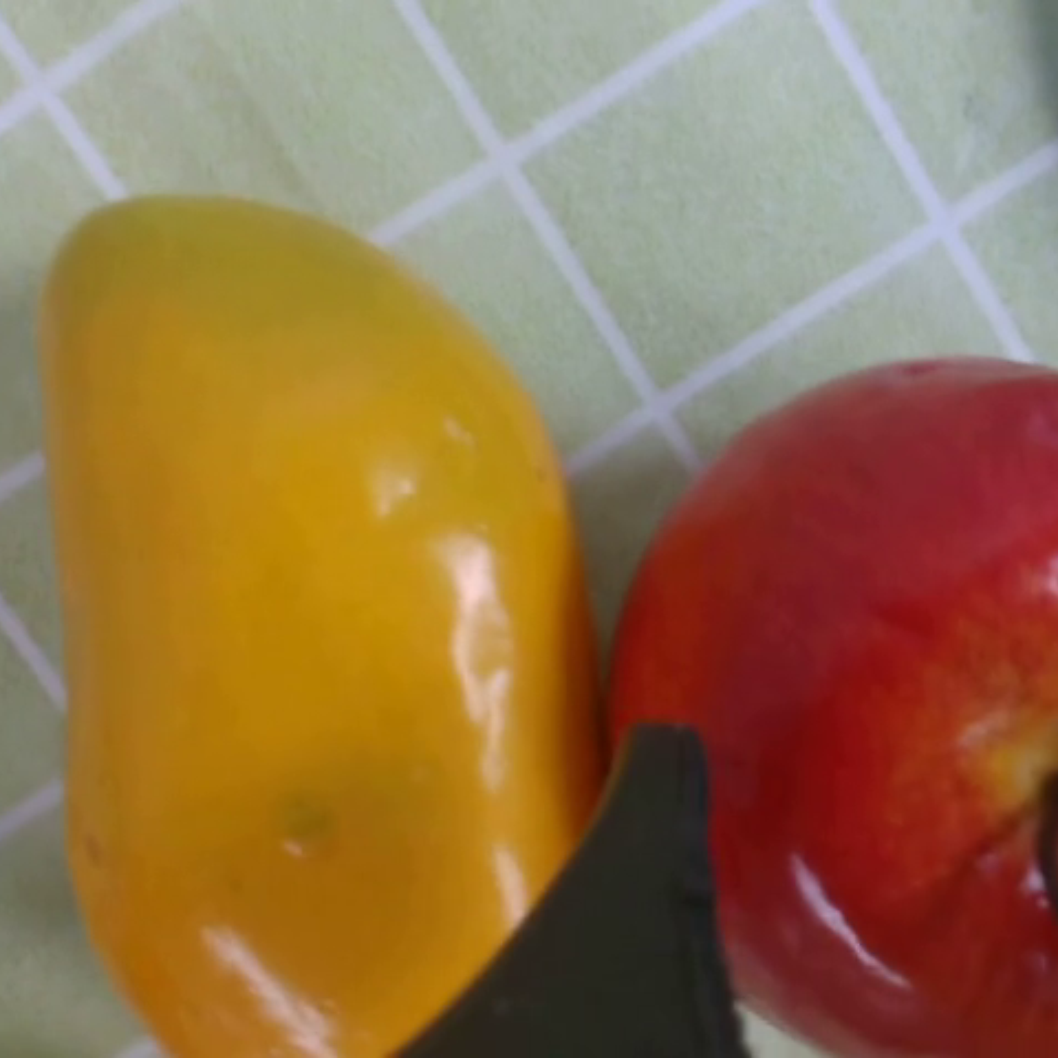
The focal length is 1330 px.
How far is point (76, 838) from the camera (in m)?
0.15
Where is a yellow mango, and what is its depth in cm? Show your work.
Pixel: (287, 618)
Opposite edges: (67, 638), (586, 610)
Apparent size = sqrt((586 - 67)**2 + (638 - 610)**2) = 520 px
True size ~ 5.9 cm
Depth = focal length * true size / apparent size = 1330 * 5.9 / 520 = 15.1 cm
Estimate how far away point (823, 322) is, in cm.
18.8
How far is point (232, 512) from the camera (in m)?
0.14
